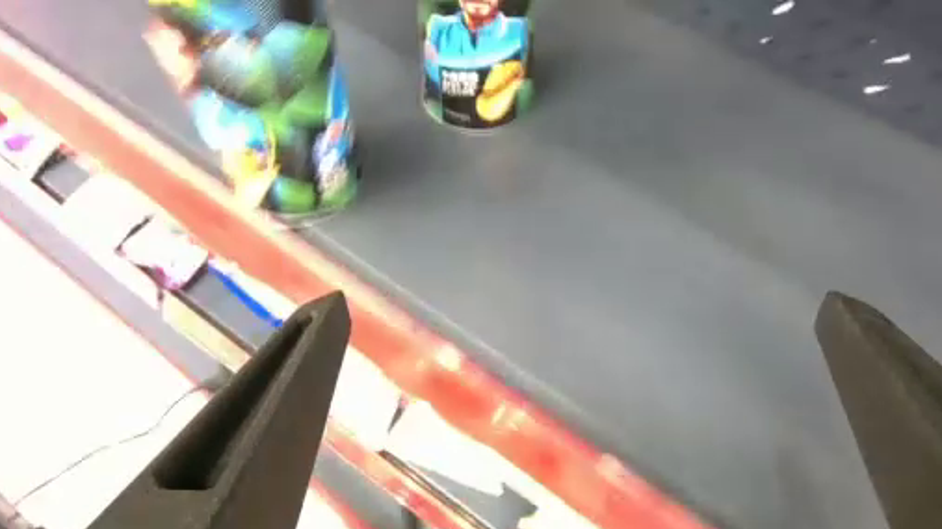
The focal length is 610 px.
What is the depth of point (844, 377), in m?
0.11
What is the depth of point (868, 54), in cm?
37.8
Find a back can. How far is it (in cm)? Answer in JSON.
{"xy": [480, 54], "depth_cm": 32.1}
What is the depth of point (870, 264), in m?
0.34
